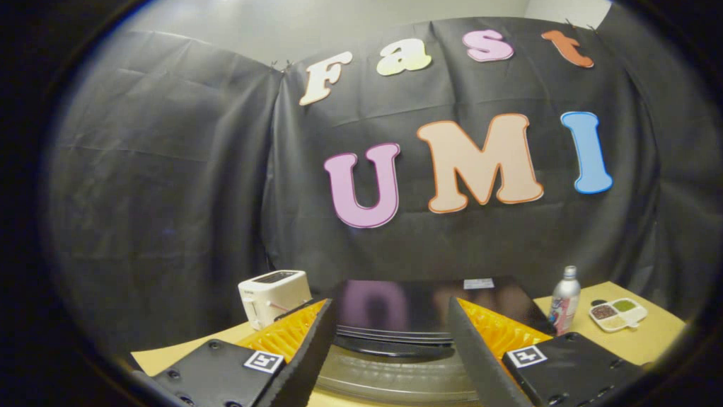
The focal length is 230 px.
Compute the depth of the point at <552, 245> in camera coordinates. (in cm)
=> 50.4
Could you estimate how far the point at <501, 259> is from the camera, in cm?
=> 58.0
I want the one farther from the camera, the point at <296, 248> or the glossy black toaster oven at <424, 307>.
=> point at <296, 248>
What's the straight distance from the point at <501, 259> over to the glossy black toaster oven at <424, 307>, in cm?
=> 44.9
